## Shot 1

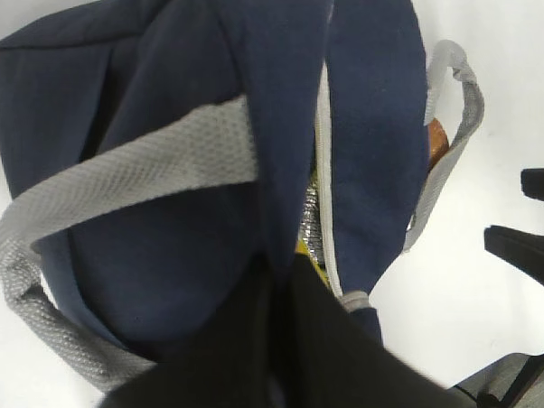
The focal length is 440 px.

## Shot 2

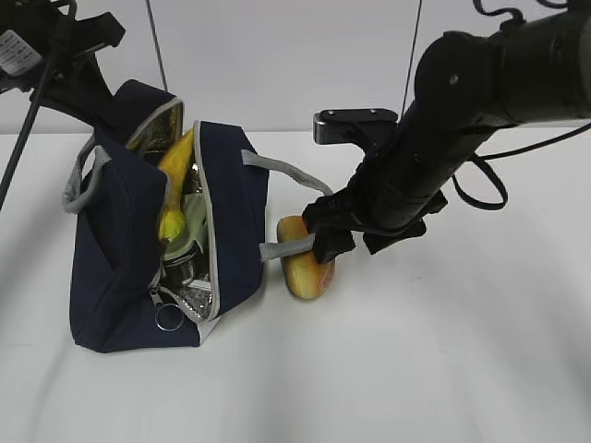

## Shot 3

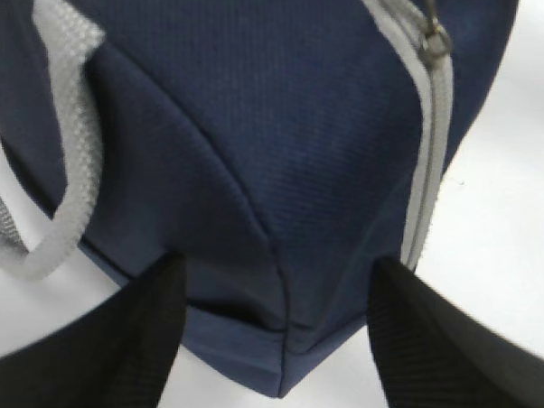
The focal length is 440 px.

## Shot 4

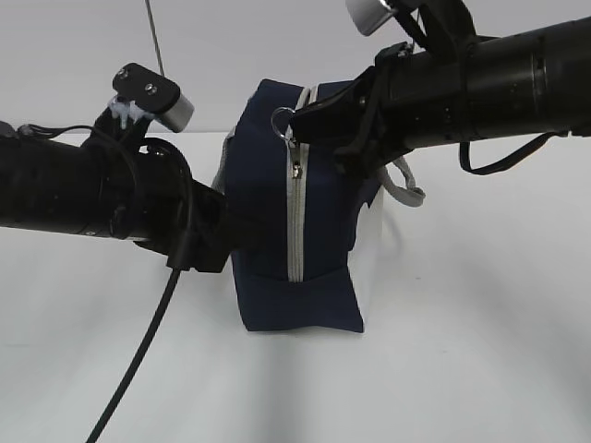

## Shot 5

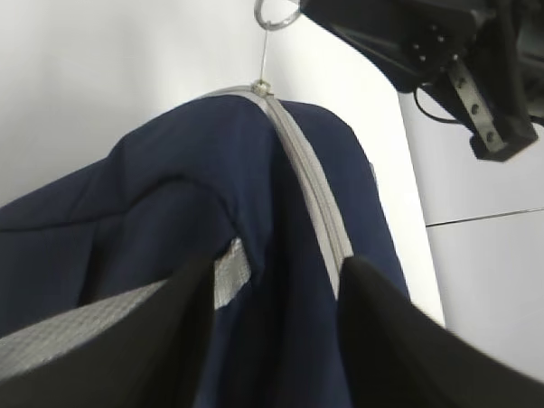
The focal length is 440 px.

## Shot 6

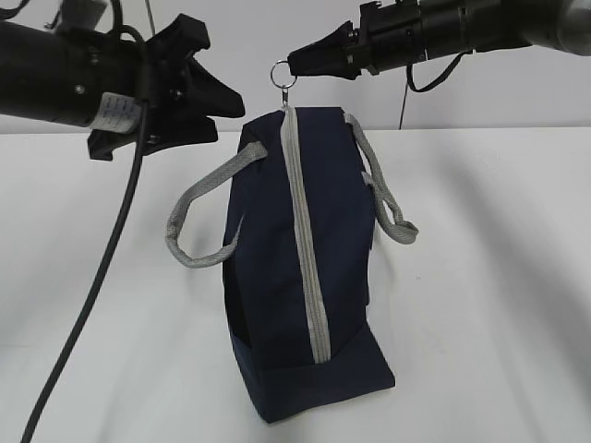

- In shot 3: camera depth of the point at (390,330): 10.4 centimetres
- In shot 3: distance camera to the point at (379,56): 9.7 centimetres
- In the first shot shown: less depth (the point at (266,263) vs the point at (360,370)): the point at (360,370)
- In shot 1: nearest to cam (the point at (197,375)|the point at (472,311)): the point at (197,375)
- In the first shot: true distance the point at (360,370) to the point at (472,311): 39.4 centimetres
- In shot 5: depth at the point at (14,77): 28.3 centimetres
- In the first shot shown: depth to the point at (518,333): 44.1 centimetres
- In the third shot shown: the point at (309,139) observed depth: 8.9 centimetres
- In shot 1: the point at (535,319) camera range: 44.7 centimetres
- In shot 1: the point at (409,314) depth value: 38.8 centimetres
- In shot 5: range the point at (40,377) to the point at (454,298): 85.2 centimetres
